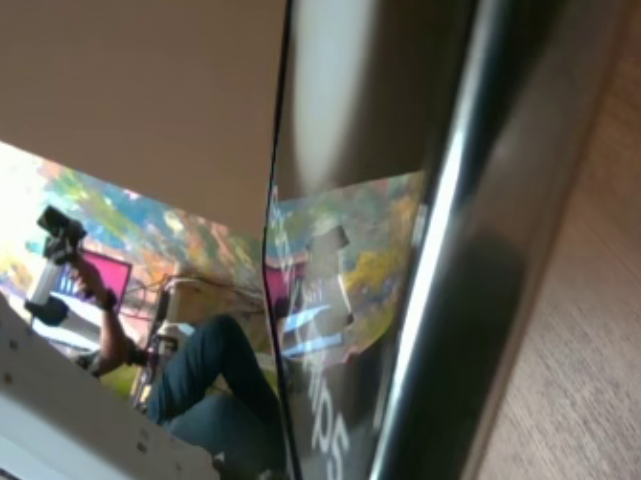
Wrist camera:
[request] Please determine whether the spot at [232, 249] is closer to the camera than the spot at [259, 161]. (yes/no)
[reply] No.
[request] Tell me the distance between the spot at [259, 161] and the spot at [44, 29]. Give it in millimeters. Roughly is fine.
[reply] 295
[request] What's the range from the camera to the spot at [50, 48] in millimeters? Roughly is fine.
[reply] 739
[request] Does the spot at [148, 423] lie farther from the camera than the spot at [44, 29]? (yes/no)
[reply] No.
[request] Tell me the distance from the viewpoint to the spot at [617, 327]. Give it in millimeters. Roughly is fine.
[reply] 324
